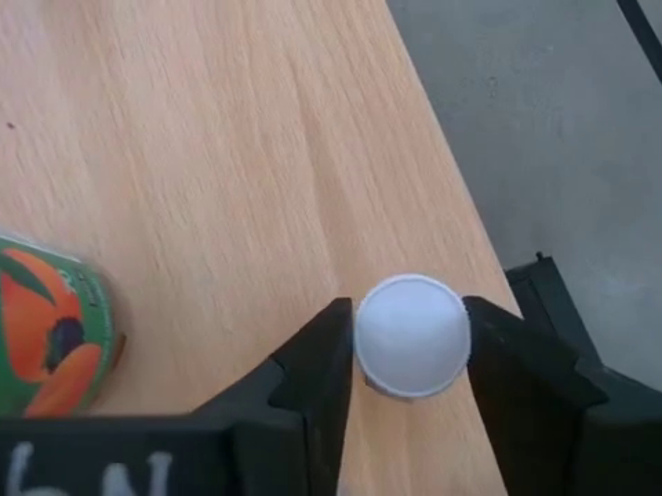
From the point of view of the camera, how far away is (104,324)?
143 millimetres

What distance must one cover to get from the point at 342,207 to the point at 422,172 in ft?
0.114

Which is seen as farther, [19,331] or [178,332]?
[178,332]

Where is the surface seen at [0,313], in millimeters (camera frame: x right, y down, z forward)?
(-68, 14, 97)

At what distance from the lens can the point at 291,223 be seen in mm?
167

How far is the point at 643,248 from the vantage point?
1.053 meters

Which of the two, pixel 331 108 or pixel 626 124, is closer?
pixel 331 108

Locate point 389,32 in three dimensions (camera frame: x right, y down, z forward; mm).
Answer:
(24, -89, 183)

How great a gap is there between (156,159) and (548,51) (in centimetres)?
127.3

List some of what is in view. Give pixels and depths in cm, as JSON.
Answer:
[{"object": "small white bottle", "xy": [410, 335], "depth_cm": 9.7}, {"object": "green bottle", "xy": [7, 331], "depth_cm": 9.9}, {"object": "shelf board", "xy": [200, 164], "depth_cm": 16.9}]

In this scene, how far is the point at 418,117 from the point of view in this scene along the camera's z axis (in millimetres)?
177

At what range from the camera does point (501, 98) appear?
111.2 centimetres

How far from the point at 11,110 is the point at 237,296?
0.106m

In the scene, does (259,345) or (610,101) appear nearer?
(259,345)

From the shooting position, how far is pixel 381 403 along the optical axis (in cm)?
15.6

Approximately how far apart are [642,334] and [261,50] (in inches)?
46.38

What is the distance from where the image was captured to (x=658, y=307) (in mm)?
1027

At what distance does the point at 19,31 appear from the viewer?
175 millimetres
